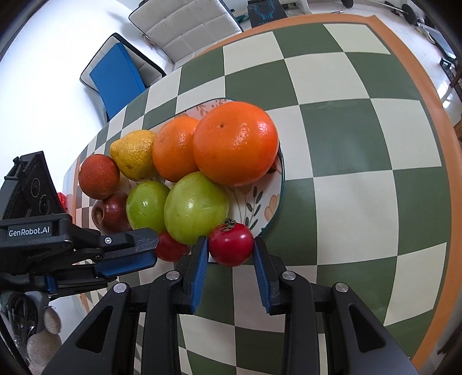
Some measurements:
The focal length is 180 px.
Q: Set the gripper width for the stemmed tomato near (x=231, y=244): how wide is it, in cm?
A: 3.1cm
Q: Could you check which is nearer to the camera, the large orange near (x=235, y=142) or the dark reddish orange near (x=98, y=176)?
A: the large orange
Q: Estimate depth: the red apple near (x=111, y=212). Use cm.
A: 18.6cm
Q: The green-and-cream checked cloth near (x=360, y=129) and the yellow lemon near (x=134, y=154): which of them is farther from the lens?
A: the yellow lemon
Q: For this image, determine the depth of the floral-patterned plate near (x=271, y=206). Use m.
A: 0.130m
